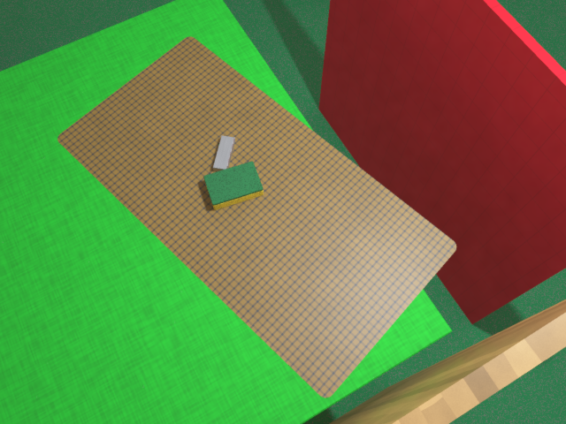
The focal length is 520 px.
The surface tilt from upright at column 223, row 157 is 90°.
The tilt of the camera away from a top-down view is 24°.
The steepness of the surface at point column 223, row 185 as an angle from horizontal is 0°.
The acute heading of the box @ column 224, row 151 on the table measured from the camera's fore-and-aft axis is 11°.
